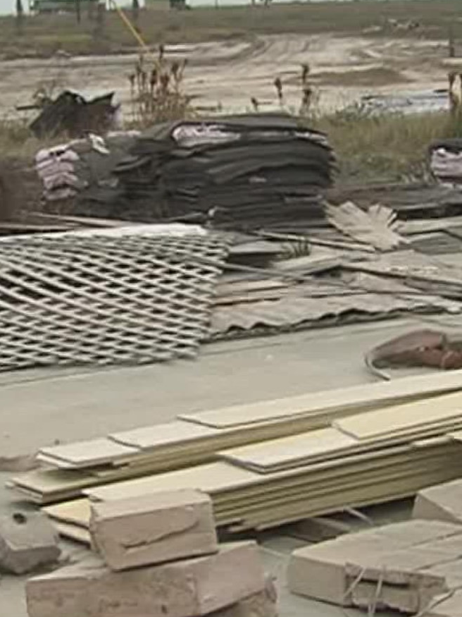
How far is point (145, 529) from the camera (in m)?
4.871
